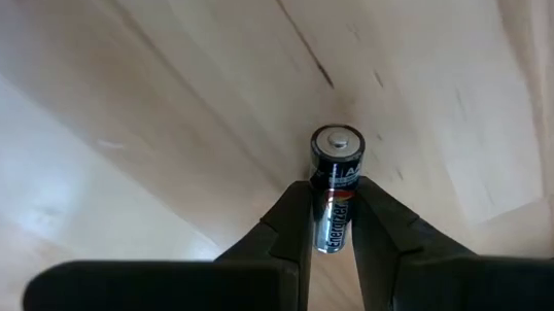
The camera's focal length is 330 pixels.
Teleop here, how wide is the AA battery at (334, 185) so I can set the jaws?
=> 1.2 centimeters
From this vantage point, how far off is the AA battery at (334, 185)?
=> 8.9 centimeters
